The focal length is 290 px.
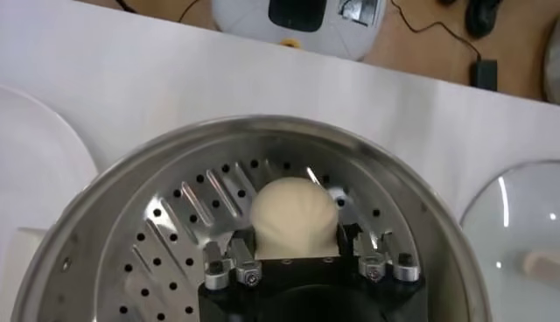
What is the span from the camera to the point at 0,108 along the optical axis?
35.3 centimetres

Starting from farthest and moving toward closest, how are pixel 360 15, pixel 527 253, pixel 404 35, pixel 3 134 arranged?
pixel 404 35 > pixel 360 15 > pixel 527 253 > pixel 3 134

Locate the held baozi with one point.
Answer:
(294, 219)

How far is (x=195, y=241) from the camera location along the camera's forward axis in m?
0.243

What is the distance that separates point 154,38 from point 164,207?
0.247 m

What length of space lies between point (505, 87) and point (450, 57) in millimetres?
271

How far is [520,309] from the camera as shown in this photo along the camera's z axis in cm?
40.7

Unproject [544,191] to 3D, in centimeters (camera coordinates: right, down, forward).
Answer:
(38.1, 3.6, 41.4)

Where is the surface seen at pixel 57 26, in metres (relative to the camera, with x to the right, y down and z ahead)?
(-0.283, -0.176, 0.359)

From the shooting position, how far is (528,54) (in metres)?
1.180

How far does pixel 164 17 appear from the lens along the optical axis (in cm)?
101.4

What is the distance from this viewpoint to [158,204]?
239mm

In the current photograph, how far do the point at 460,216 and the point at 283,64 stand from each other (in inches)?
12.99

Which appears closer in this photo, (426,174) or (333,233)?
(333,233)

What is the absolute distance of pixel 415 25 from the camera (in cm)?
112.1

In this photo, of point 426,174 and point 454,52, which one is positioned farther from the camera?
point 454,52

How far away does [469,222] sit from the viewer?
40.9 cm

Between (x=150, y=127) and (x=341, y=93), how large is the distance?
258 millimetres
